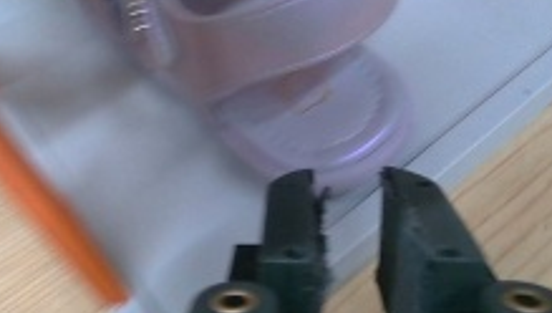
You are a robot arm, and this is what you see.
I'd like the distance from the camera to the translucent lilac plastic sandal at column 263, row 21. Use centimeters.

About 12.9 centimeters.

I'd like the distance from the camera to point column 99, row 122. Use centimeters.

About 19.2 centimeters.

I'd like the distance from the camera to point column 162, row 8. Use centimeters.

About 13.7 centimeters.

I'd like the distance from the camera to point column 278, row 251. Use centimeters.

About 7.9 centimeters.

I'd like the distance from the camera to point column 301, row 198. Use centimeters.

About 9.4 centimeters.

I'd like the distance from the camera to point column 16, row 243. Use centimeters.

About 17.9 centimeters.

